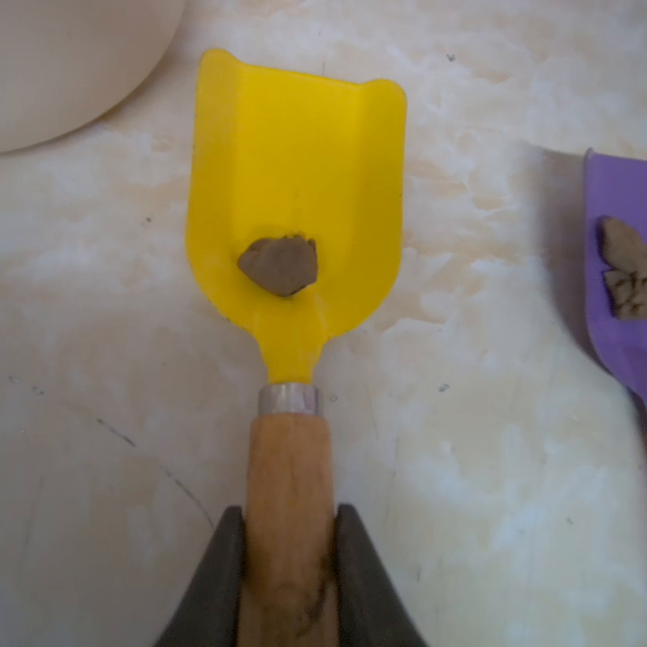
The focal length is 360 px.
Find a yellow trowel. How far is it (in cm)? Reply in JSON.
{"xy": [296, 185], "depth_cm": 12.6}
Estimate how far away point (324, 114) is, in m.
0.128
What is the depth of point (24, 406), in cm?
11.3
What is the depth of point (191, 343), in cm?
12.5
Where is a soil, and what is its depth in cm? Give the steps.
Pixel: (279, 271)
Opposite edges: (240, 270), (317, 264)
Size in the image = √((317 - 240)² + (270 - 264)²) = 77 px
True size ≈ 2.5 cm
Distance from the camera = focal length · true size / size in the image = 360 · 2.5 / 77 = 11.7 cm
